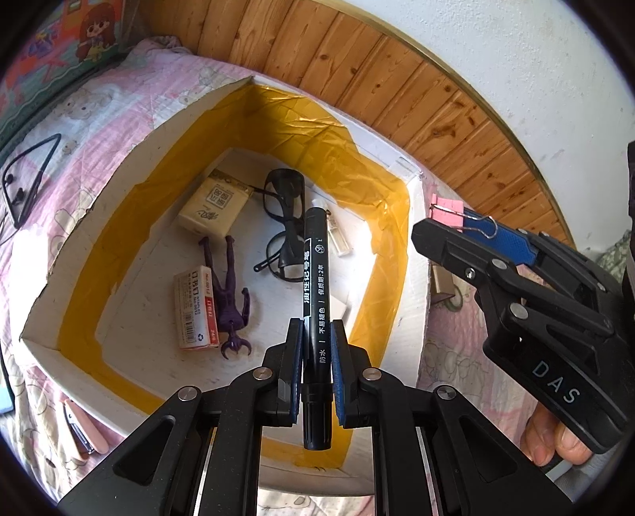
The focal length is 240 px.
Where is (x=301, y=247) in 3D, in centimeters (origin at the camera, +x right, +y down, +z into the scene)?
(-1.3, -1.1, 24.8)

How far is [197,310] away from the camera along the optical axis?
0.18 metres

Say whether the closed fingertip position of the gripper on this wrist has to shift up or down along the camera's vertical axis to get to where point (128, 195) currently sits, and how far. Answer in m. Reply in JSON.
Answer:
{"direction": "up", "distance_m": 0.078}

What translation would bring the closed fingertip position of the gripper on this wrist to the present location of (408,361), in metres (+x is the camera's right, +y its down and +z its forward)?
(0.063, 0.034, 0.010)

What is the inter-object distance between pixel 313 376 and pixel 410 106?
1.681ft

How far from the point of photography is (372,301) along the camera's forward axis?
230 mm

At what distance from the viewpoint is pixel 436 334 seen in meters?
0.31

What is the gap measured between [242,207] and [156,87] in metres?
0.34

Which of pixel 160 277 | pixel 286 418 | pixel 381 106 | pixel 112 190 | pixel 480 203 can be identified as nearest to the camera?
pixel 286 418

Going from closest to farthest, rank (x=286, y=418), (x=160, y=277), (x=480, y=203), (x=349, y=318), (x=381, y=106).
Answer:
1. (x=286, y=418)
2. (x=160, y=277)
3. (x=349, y=318)
4. (x=381, y=106)
5. (x=480, y=203)

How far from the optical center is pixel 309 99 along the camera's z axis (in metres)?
0.21

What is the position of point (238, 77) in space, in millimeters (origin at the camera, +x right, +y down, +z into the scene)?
(-153, -367, 366)

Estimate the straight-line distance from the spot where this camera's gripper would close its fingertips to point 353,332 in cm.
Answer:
11.5

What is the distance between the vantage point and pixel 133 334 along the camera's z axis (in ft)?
0.54

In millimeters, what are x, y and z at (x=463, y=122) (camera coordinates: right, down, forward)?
(313, -285, 373)

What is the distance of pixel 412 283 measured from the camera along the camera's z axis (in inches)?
7.15

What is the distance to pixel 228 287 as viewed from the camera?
0.707ft

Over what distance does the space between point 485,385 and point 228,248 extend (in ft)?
1.55

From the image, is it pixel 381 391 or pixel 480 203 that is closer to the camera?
pixel 381 391

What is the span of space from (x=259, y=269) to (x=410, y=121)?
0.44 metres

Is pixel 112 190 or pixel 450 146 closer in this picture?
pixel 112 190

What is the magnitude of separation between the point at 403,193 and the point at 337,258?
112 mm

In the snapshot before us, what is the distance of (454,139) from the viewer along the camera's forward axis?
1.359 ft

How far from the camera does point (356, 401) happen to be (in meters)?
0.07

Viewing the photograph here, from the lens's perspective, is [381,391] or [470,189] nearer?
[381,391]

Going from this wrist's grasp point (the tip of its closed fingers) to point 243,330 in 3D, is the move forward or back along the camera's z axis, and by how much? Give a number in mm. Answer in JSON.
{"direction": "forward", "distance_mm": 81}

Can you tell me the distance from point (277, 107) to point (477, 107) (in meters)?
0.41
